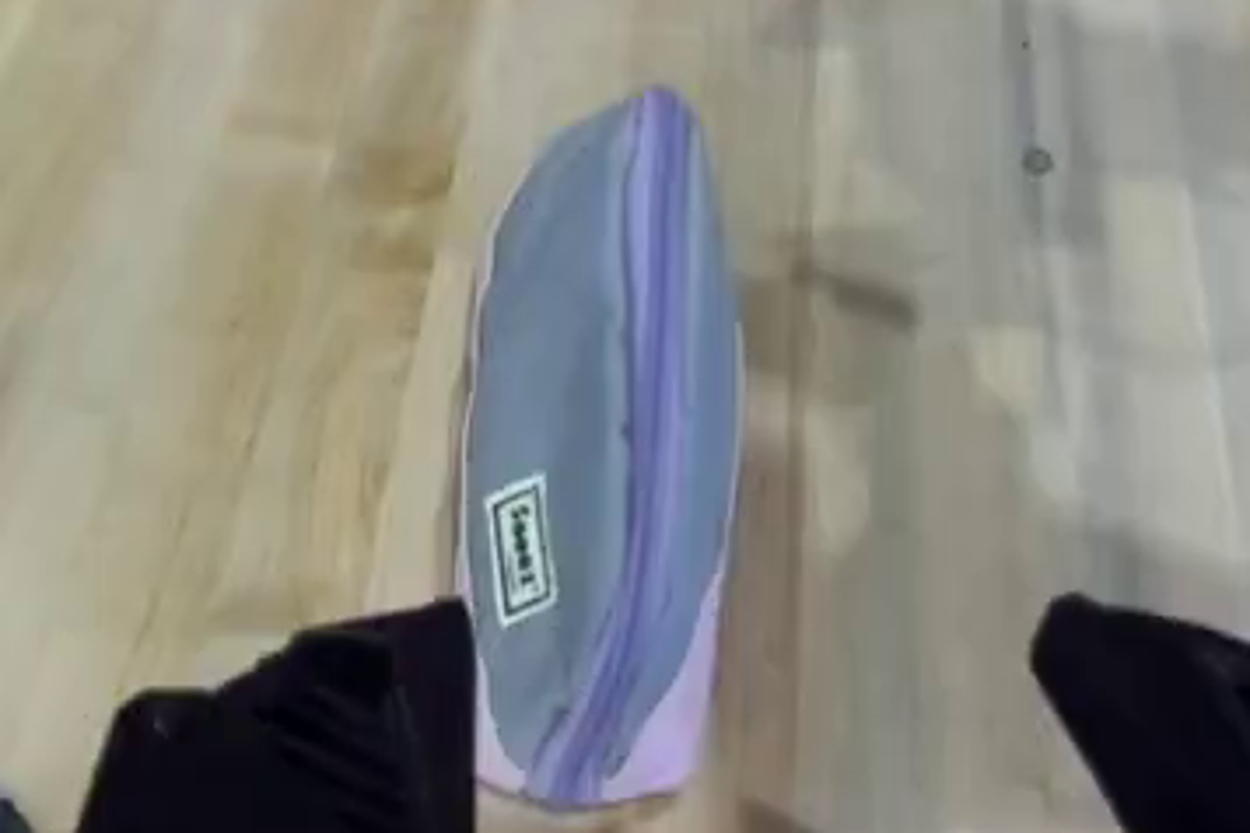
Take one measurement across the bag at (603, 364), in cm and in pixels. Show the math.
True size ≈ 20.6 cm
Edges: (585, 804), (615, 105)
Size in pixels = √((615 − 585)² + (804 − 105)²) = 700 px
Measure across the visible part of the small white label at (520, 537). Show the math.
True size ≈ 3.9 cm
Edges: (516, 483), (528, 619)
Size in pixels = √((528 − 516)² + (619 − 483)²) = 137 px
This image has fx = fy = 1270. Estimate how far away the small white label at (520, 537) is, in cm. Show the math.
Distance = focal length × true size ÷ size in pixels = 1270 × 3.9 ÷ 137 = 36.2 cm
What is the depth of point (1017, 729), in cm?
38.7
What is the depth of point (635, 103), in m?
0.381
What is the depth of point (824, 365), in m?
0.450
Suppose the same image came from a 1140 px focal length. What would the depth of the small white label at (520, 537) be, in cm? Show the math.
Distance = focal length × true size ÷ size in pixels = 1140 × 3.9 ÷ 137 = 32.5 cm
